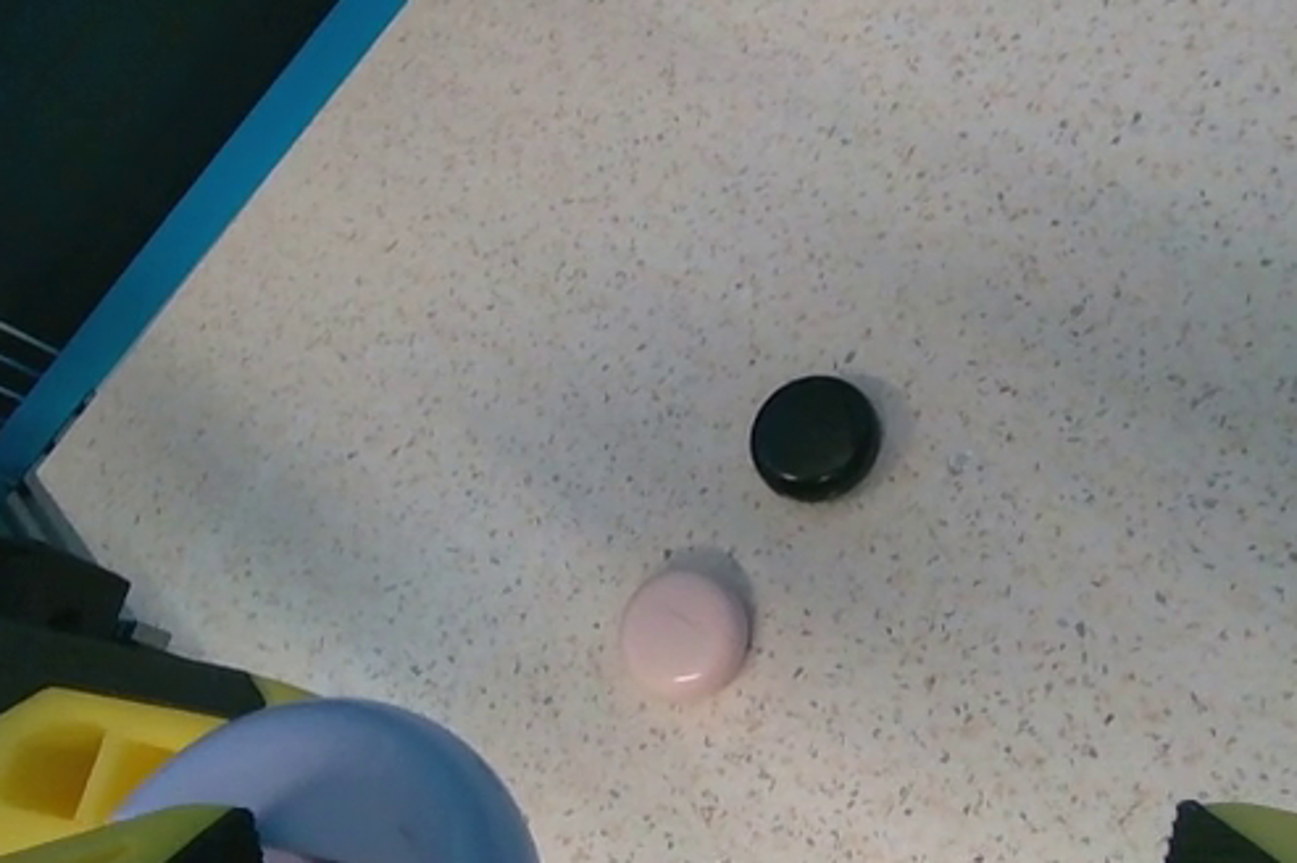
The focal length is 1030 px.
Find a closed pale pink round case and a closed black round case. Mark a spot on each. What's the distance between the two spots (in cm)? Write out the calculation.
Closed pale pink round case: pixel (687, 630), depth ≈ 37.0 cm
Closed black round case: pixel (816, 438), depth ≈ 37.8 cm
Offset in the image plane ≈ 8.4 cm
Depth offset = 37.8 - 37.0 = 0.8 cm
Straight-line distance = √(offset in the image plane² + depth offset²) = √(8.4² + 0.8²) = 8.4 cm
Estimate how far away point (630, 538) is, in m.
0.417
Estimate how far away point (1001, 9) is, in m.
0.438
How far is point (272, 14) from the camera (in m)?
0.649
